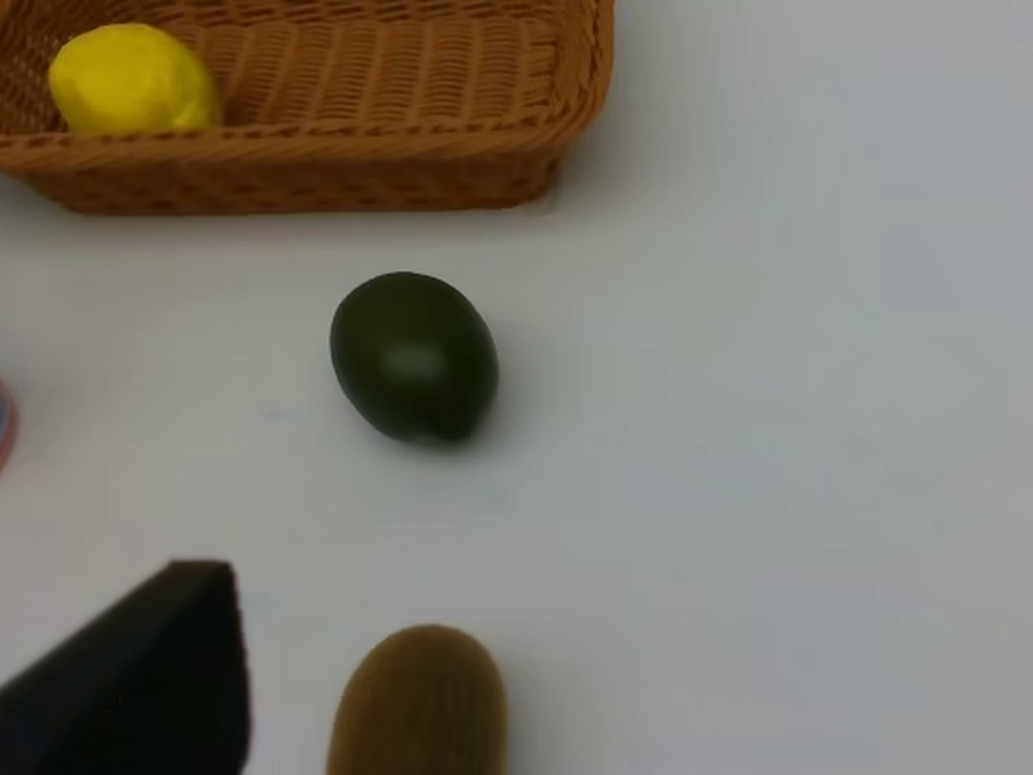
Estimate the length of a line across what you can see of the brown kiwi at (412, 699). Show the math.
Real size ≈ 4.9 cm
Endpoints: (342, 699), (506, 699)
Size in the image = 506 - 342 = 164 px
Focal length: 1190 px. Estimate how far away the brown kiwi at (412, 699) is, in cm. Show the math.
Depth = focal length · real size / size in the image = 1190 · 4.9 / 164 = 35.6 cm
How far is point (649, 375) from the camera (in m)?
0.48
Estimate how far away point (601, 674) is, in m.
0.40
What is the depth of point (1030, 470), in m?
0.44
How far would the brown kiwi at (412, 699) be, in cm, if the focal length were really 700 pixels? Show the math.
Depth = focal length · real size / size in the image = 700 · 4.9 / 164 = 20.9 cm
